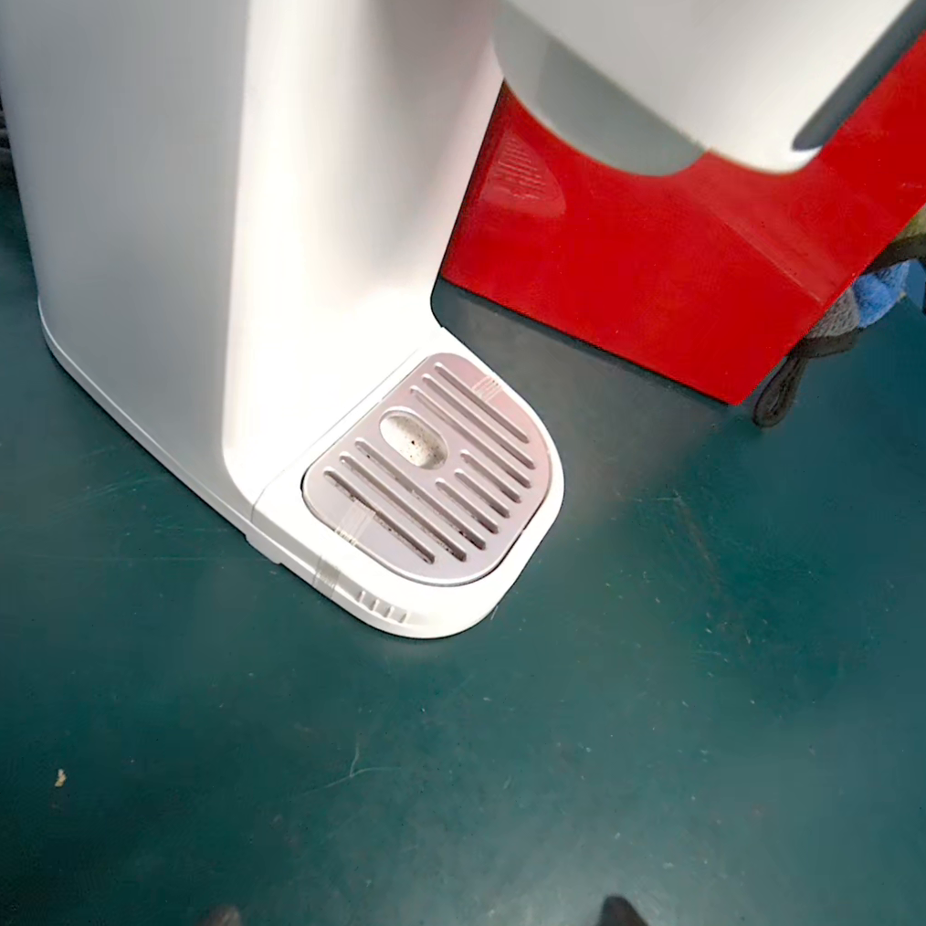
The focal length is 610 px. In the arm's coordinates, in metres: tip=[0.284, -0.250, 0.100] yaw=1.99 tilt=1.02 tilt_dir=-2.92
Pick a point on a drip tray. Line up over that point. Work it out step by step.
Drip tray: at (431, 484)
Spot straight below the gripper: (322, 890)
Offset right in the picture ~ 0.025 m
Offset up in the picture ~ 0.115 m
Picture right, in the arm's axes = (cos(yaw), sin(yaw)) = (cos(1.99), sin(1.99)) = (-0.407, 0.913)
Picture up, in the arm's axes = (-sin(yaw), cos(yaw)) = (-0.913, -0.407)
Move = offset right * picture right + offset up * picture up = 0.025 * (-0.407, 0.913) + 0.115 * (-0.913, -0.407) = (-0.115, -0.024) m
Goal = tip + move = (0.284, -0.250) + (-0.115, -0.024) = (0.169, -0.274) m
Length of the move = sqrt((-0.115)**2 + (-0.024)**2) = 0.117 m
Lined up before the move (within 0.02 m)? 0.117 >= 0.02, so no
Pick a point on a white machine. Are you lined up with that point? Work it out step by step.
White machine: at (248, 119)
Spot straight below the gripper: (322, 890)
Offset right in the picture ~ -0.044 m
Offset up in the picture ~ 0.119 m
Picture right, in the arm's axes = (cos(yaw), sin(yaw)) = (cos(1.99), sin(1.99)) = (-0.407, 0.913)
Picture up, in the arm's axes = (-sin(yaw), cos(yaw)) = (-0.913, -0.407)
Move = offset right * picture right + offset up * picture up = -0.044 * (-0.407, 0.913) + 0.119 * (-0.913, -0.407) = (-0.091, -0.089) m
Goal = tip + move = (0.284, -0.250) + (-0.091, -0.089) = (0.193, -0.339) m
Length of the move = sqrt((-0.091)**2 + (-0.089)**2) = 0.127 m
Lined up (within 0.02 m)? 0.127 >= 0.02, so no
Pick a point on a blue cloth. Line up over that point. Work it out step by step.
Blue cloth: at (869, 298)
Spot straight below the gripper: (322, 890)
Offset right in the picture ~ 0.256 m
Offset up in the picture ~ 0.250 m
Picture right, in the arm's axes = (cos(yaw), sin(yaw)) = (cos(1.99), sin(1.99)) = (-0.407, 0.913)
Picture up, in the arm's axes = (-sin(yaw), cos(yaw)) = (-0.913, -0.407)
Move = offset right * picture right + offset up * picture up = 0.256 * (-0.407, 0.913) + 0.250 * (-0.913, -0.407) = (-0.332, 0.132) m
Goal = tip + move = (0.284, -0.250) + (-0.332, 0.132) = (-0.048, -0.118) m
Length of the move = sqrt((-0.332)**2 + 0.132**2) = 0.357 m
Lined up before the move (within 0.02 m)? 0.357 >= 0.02, so no
